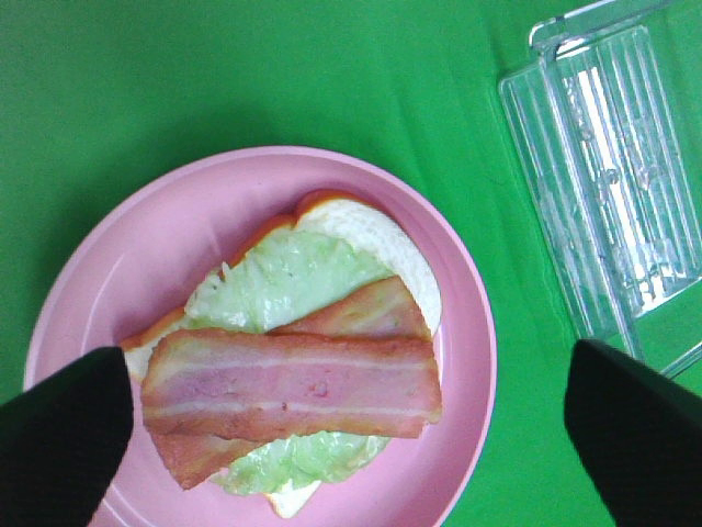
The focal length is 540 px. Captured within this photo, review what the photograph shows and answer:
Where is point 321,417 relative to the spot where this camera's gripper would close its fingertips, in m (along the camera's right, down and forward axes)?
(-0.012, 0.048, 0.121)

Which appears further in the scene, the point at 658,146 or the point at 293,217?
the point at 658,146

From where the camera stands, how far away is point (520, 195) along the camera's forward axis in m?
0.314

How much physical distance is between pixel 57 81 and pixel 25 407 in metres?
0.176

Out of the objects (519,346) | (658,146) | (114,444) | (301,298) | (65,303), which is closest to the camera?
(114,444)

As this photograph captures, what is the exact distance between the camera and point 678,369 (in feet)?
0.972

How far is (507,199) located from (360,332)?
0.406 ft

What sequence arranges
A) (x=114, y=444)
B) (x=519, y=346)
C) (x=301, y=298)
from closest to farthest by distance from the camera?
1. (x=114, y=444)
2. (x=301, y=298)
3. (x=519, y=346)

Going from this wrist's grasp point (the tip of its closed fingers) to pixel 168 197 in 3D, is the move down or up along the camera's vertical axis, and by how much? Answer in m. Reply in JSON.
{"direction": "up", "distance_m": 0.049}

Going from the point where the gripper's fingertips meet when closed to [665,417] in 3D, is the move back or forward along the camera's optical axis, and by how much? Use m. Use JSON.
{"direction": "back", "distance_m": 0.032}

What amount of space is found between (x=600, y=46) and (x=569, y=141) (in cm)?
6.2

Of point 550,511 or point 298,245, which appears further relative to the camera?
point 550,511

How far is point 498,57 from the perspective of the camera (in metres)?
0.302

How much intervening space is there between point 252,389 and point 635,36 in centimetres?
30.8

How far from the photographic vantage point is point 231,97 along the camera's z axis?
0.250 metres

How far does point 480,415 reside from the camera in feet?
0.910

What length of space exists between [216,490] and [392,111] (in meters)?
0.203

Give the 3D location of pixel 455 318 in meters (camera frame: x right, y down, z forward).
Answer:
(0.056, 0.042, 0.284)

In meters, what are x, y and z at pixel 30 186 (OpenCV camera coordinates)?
(-0.130, -0.022, 0.224)

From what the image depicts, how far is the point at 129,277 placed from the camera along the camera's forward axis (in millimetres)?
232

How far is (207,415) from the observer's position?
0.225 meters

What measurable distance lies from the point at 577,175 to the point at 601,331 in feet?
0.325

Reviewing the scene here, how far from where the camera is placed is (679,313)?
346mm

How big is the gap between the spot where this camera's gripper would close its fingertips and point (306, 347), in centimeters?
11.9

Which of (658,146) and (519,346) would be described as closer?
(519,346)

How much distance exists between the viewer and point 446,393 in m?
0.291

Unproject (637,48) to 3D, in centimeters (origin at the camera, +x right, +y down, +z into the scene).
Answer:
(18.0, -11.8, 34.0)
